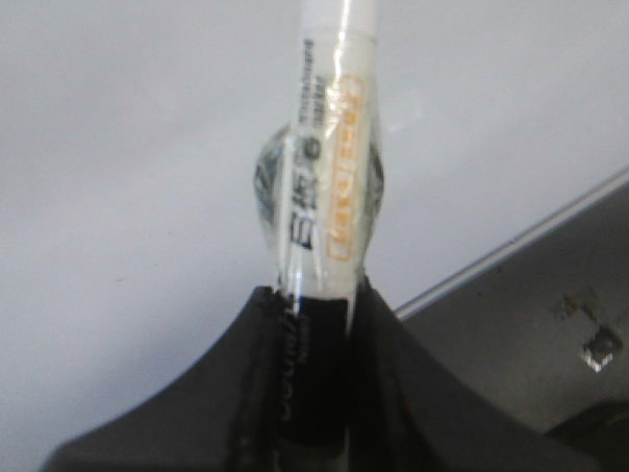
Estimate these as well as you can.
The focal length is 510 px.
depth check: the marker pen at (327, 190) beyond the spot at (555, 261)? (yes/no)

No

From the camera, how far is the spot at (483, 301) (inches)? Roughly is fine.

Approximately 44 in

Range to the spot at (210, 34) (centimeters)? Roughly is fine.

Approximately 27 cm

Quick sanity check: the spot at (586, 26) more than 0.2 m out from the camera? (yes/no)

Yes

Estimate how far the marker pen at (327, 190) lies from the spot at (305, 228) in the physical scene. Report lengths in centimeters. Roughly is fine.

Approximately 1 cm

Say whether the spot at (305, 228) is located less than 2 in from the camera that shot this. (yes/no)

No

